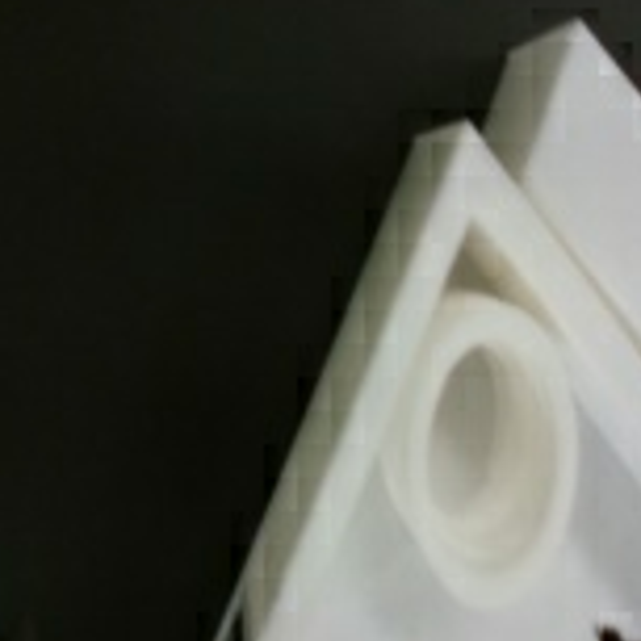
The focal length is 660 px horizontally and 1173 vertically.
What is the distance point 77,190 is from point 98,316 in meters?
0.016

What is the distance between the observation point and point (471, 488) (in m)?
0.154

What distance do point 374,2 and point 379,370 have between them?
0.051m

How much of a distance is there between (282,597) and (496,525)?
0.047 metres

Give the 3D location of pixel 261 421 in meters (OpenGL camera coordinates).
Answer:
(-0.014, -0.013, -0.152)

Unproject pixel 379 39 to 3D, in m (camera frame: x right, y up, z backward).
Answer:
(0.013, 0.036, -0.151)

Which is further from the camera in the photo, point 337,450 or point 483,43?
point 483,43

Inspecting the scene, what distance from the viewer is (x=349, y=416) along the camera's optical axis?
129 millimetres

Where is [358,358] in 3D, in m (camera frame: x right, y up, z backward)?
(0.008, -0.004, -0.136)

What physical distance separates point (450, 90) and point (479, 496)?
0.052 meters

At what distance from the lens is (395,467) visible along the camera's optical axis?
136 mm

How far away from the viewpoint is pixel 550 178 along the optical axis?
132 millimetres

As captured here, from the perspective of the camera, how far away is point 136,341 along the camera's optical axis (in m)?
0.147

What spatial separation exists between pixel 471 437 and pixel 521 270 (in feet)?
0.100

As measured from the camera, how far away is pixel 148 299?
14.7cm

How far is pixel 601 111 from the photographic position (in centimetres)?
13.3

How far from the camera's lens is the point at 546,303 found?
134 mm

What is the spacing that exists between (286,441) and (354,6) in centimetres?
5.8

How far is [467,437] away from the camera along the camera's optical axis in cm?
15.5

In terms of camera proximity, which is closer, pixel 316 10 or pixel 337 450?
pixel 337 450

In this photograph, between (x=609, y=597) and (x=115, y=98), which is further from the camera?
(x=609, y=597)
